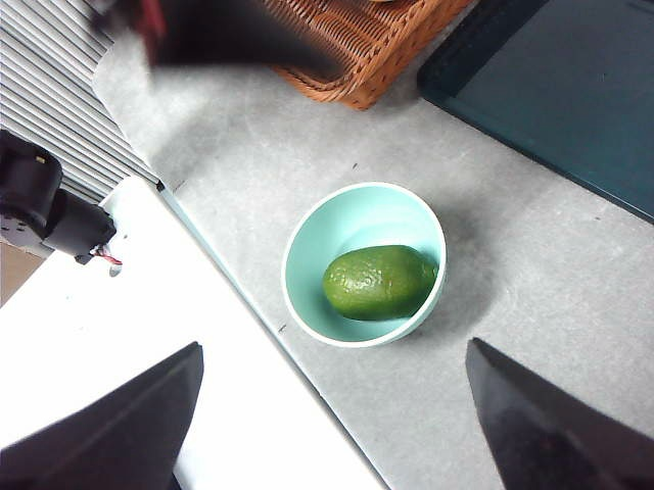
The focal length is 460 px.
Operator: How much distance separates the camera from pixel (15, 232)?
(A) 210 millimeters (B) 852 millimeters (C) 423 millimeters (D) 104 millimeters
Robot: (C)
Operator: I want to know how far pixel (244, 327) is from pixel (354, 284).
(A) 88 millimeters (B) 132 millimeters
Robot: (B)
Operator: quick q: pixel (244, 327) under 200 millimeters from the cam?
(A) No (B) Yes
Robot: (A)
